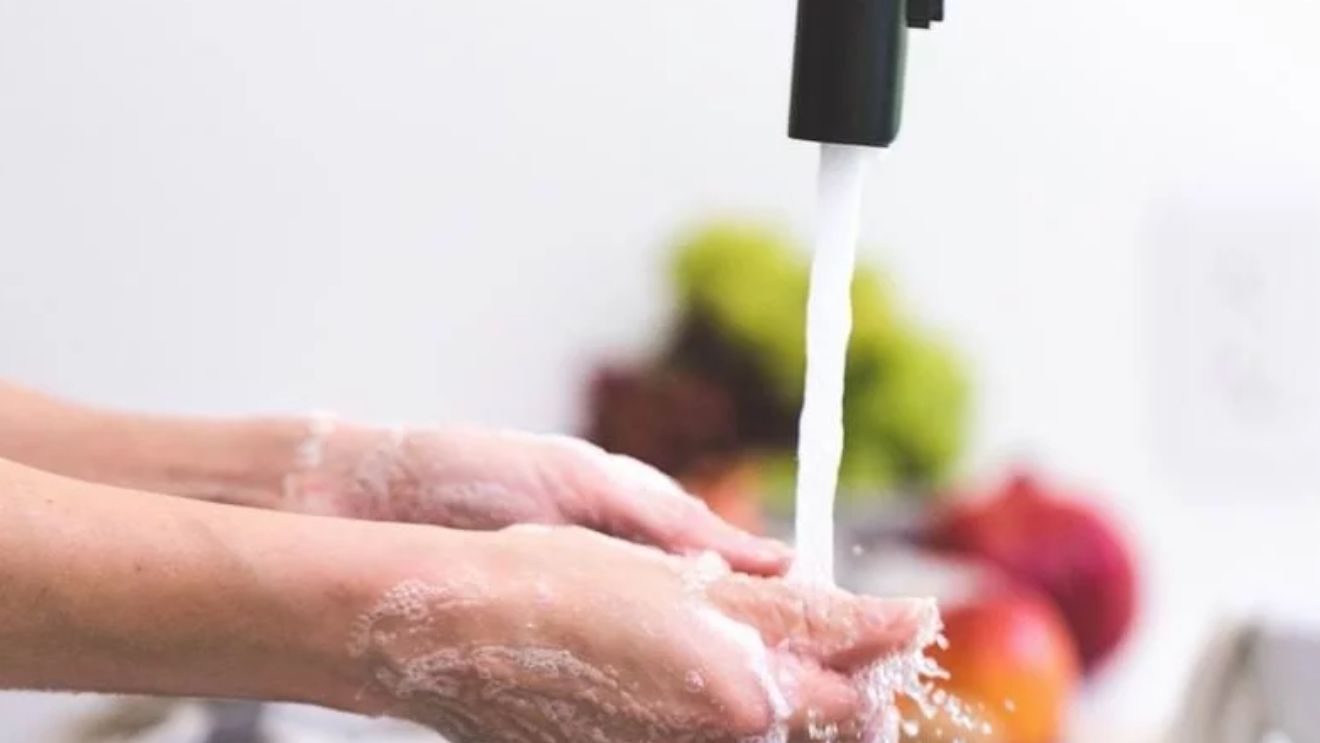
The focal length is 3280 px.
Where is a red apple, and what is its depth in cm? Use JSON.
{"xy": [1051, 557], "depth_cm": 133.0}
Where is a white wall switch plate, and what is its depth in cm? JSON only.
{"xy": [1243, 342], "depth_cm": 138.0}
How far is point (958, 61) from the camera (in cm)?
139.6
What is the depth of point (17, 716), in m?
1.414
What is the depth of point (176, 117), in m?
1.399
